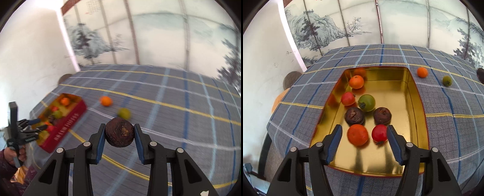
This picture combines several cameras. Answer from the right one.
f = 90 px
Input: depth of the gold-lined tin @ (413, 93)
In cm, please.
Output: 17.9 cm.
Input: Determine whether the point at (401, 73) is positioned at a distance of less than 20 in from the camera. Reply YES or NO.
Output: YES.
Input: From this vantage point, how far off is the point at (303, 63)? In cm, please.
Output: 137.1 cm.
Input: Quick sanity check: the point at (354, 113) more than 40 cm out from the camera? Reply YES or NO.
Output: NO.
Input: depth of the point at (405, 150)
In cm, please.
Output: 7.0 cm.
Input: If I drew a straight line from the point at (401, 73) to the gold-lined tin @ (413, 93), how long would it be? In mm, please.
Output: 77 mm.
